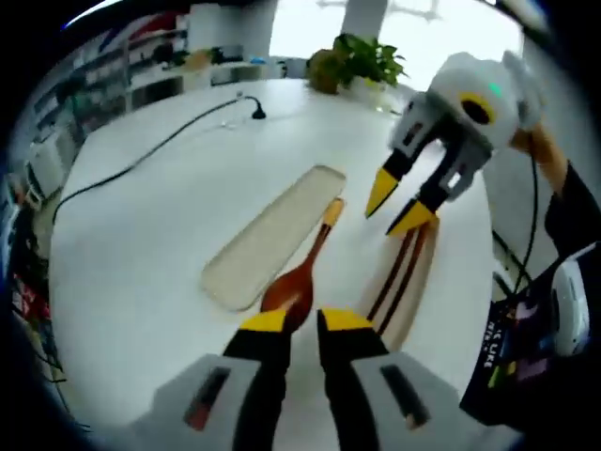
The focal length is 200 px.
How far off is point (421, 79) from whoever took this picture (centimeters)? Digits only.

154.9

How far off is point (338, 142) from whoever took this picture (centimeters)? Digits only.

38.9

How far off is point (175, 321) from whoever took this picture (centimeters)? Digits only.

12.2

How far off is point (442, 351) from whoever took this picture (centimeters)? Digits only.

13.2

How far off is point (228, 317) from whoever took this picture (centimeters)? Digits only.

13.8

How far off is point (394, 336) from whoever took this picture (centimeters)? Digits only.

14.4

